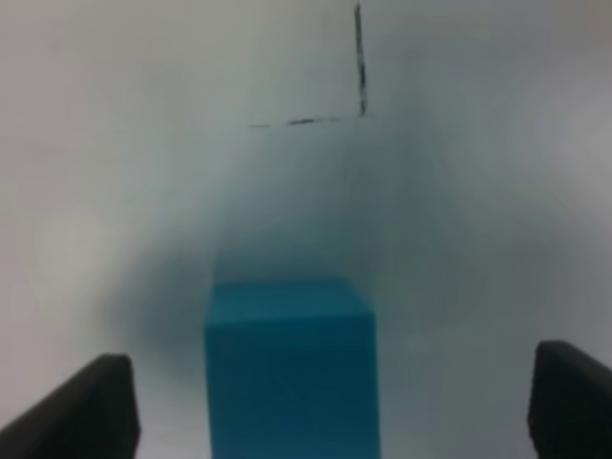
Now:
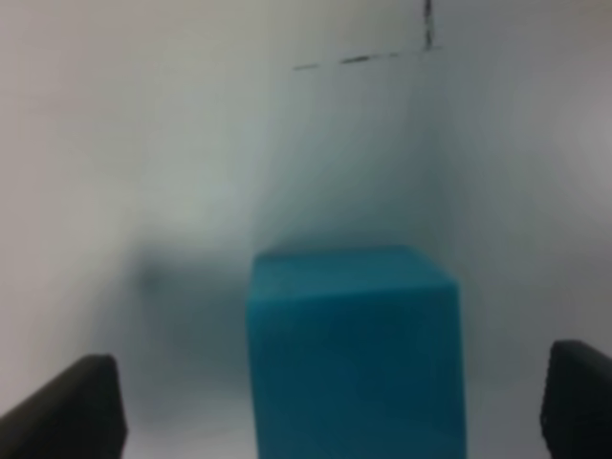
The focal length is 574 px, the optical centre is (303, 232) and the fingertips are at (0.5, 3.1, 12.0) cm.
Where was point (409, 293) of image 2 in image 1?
[339, 320]
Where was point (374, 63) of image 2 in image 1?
[317, 125]
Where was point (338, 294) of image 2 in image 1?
[280, 320]
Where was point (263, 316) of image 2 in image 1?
[218, 335]
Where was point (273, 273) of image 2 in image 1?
[227, 300]
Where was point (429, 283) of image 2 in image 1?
[352, 312]
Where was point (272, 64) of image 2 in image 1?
[231, 124]
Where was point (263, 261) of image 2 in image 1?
[220, 289]
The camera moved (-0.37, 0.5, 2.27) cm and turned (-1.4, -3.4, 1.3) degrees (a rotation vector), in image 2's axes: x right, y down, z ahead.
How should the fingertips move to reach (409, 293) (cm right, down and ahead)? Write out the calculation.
Same point in image 1: (339, 320)
Lens distortion: small
Corrected for the turn = (339, 320) rotated by (1.4, 3.4, -1.3) degrees = (375, 305)
Shift in x = 375 - 409 = -34 px
Pixels from centre = 375 - 303 = 72 px
Depth = (focal length * move right - pixels from centre * move ahead) / shift = (574 * (-0.37) - 72 * 2.27) / (-34) = (-212.38 - 163.44) / (-34) = -375.82 / (-34) = 11.1 cm
Right of the camera = (x - centre x) * depth / focal length = (409 - 303) * 11.1 / 574 = 2.0 cm
Down from the camera = (y - centre y) * depth / focal length = (293 - 232) * 11.1 / 574 = 1.2 cm
From the fingertips = (right, down, depth) - fingertips = (2.0, 1.2, 11.1) - (0.5, 3.1, 12.0) = (1.5, -1.9, -0.9) cm
Between the fingers? no
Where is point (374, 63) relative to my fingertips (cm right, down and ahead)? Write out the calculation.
Same point in image 1: (317, 125)
Lens distortion: small
Corrected for the turn = (317, 125) rotated by (1.4, 3.4, -1.3) degrees = (349, 109)
Shift in y = 109 - 63 = 46 px
Pixels from centre = 109 - 232 = -123 px
Depth = (focal length * move down - pixels from centre * move ahead) / shift = (574 * 0.5 - (-123) * 2.27) / 46 = (287 - (-279.21)) / 46 = 566.21 / 46 = 12.3 cm
Right of the camera = (x - centre x) * depth / focal length = (374 - 303) * 12.3 / 574 = 1.5 cm
Down from the camera = (y - centre y) * depth / focal length = (63 - 232) * 12.3 / 574 = -3.6 cm
From the fingertips = (right, down, depth) - fingertips = (1.5, -3.6, 12.3) - (0.5, 3.1, 12.0) = (1.0, -6.7, 0.3) cm
Between the fingers? no
